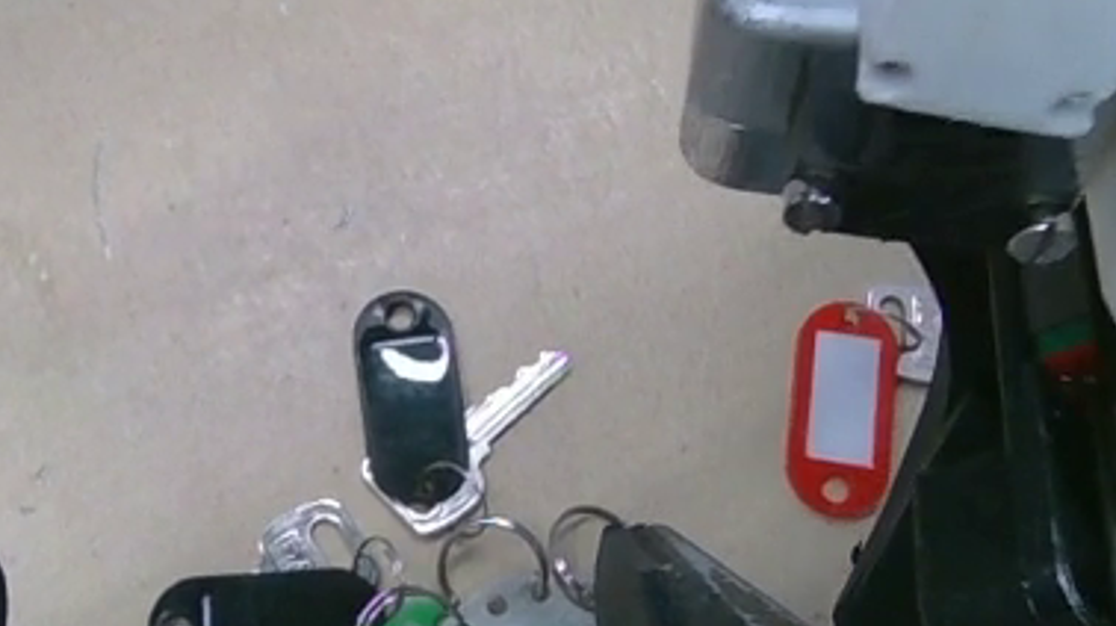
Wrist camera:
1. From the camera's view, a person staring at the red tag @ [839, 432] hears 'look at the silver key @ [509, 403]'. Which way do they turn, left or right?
Left
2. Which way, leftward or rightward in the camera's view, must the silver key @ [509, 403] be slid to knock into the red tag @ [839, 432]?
Rightward
